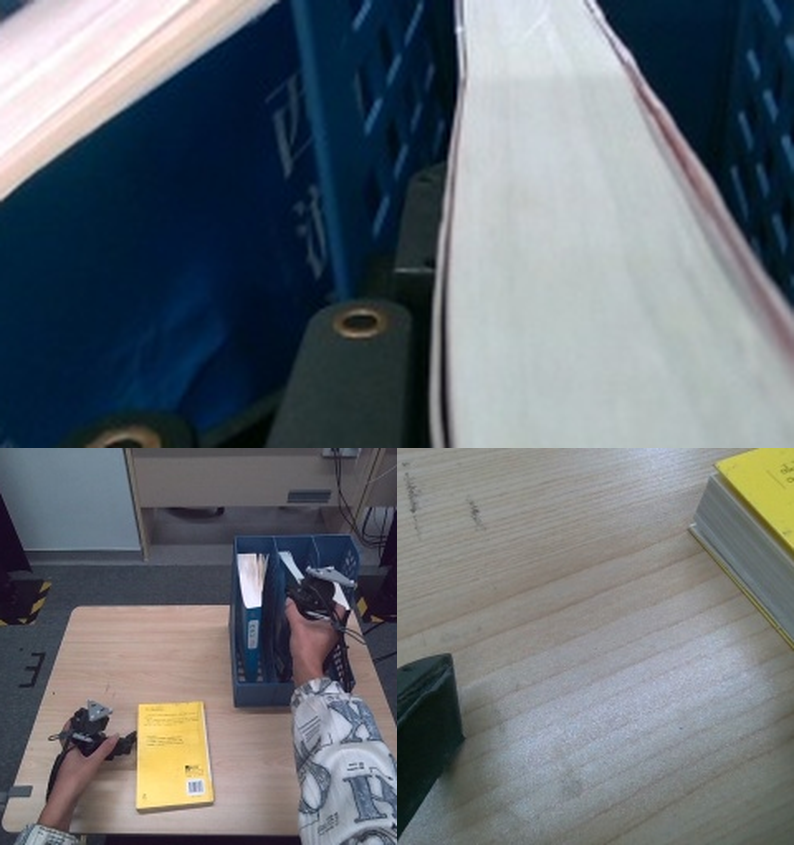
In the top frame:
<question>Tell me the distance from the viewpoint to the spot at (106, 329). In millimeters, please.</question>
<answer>114 millimeters</answer>
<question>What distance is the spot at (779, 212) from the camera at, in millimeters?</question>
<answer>135 millimeters</answer>
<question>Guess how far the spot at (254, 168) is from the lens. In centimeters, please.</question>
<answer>14 centimeters</answer>
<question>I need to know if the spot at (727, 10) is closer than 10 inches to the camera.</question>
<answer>yes</answer>
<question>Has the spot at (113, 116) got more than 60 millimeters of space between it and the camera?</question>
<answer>yes</answer>
